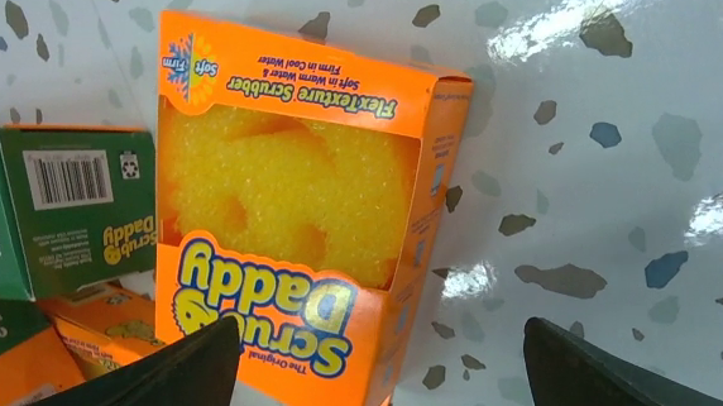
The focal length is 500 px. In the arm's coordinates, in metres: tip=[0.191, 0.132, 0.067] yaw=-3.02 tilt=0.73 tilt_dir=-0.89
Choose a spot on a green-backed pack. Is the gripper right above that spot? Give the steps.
Green-backed pack: at (62, 195)
Going straight down, the gripper lands at: (443, 281)
Gap right in the picture ≈ -0.144 m
Gap up in the picture ≈ 0.034 m
Picture right, in the arm's axes = (cos(yaw), sin(yaw)) = (cos(-3.02), sin(-3.02)) = (-0.993, -0.121)
Picture up, in the arm's axes = (-sin(yaw), cos(yaw)) = (0.121, -0.993)
Move = gap right * picture right + gap up * picture up = -0.144 * (-0.993, -0.121) + 0.034 * (0.121, -0.993) = (0.147, -0.016) m
Goal = tip + move = (0.191, 0.132) + (0.147, -0.016) = (0.338, 0.116) m
Distance to move = sqrt(0.147^2 + (-0.016)^2) = 0.148 m
Lined up (within 0.02 m)? 0.148 >= 0.02, so no
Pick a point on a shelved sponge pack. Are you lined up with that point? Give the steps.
Shelved sponge pack: at (306, 159)
Going straight down, the gripper lands at: (443, 281)
Gap right in the picture ≈ -0.034 m
Gap up in the picture ≈ 0.050 m
Picture right, in the arm's axes = (cos(yaw), sin(yaw)) = (cos(-3.02), sin(-3.02)) = (-0.993, -0.121)
Picture up, in the arm's axes = (-sin(yaw), cos(yaw)) = (0.121, -0.993)
Move = gap right * picture right + gap up * picture up = -0.034 * (-0.993, -0.121) + 0.050 * (0.121, -0.993) = (0.040, -0.046) m
Goal = tip + move = (0.191, 0.132) + (0.040, -0.046) = (0.231, 0.086) m
Distance to move = sqrt(0.040^2 + (-0.046)^2) = 0.061 m
Lined up (within 0.02 m)? 0.061 >= 0.02, so no
